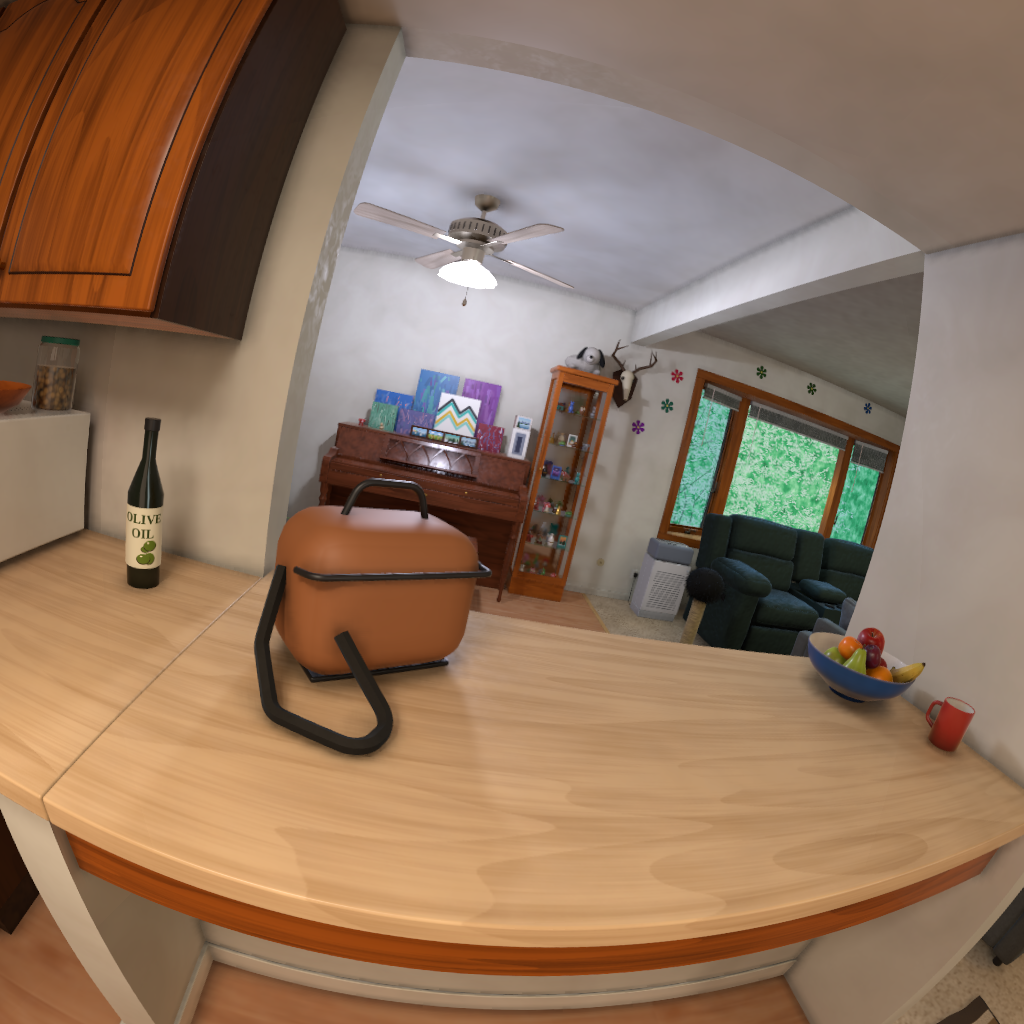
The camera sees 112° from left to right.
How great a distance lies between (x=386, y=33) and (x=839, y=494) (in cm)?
554.7

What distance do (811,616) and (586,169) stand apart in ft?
11.21

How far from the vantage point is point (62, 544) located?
804 mm

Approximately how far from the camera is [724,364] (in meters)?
4.18

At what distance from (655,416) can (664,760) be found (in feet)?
12.68

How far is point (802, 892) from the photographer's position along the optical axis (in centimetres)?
41.2

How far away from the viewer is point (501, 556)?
13.226 ft

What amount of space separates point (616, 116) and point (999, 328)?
1.35m

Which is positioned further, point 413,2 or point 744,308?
point 744,308

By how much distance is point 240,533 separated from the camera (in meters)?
0.96

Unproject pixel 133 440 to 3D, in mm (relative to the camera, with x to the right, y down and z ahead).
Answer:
(-800, -151, 897)

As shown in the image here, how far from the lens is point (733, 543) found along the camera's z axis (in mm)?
3917

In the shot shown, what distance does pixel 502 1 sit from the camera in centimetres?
66.2

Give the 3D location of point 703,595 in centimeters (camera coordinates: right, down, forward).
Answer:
(118.6, 51.7, 306.5)

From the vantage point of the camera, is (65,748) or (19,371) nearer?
(65,748)

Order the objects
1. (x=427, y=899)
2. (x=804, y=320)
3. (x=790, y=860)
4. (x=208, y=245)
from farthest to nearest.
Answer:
(x=804, y=320) → (x=208, y=245) → (x=790, y=860) → (x=427, y=899)

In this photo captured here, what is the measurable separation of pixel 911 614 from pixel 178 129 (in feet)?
5.94

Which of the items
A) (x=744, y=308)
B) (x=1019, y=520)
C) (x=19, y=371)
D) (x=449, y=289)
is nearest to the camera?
(x=1019, y=520)

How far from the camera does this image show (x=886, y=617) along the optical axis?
3.753ft

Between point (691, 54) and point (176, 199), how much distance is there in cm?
96.1

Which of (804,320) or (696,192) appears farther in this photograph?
(804,320)

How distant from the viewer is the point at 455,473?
3732 millimetres

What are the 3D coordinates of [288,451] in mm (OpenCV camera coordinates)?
(-458, -124, 1002)
